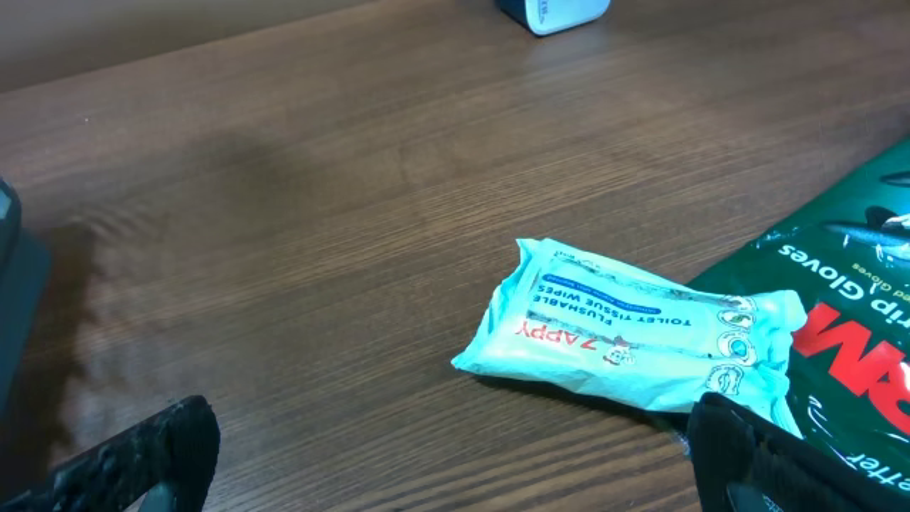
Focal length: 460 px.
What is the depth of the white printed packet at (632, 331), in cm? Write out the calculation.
True size ≈ 11.4 cm
Endpoints: (491, 302), (787, 364)
Size in pixels = √((787 − 491)² + (364 − 302)²) = 302 px
Depth = focal length × true size ÷ size in pixels = 460 × 11.4 ÷ 302 = 17.4 cm
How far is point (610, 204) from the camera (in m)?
0.273
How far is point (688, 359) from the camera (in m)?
0.169
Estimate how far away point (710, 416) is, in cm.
8.6
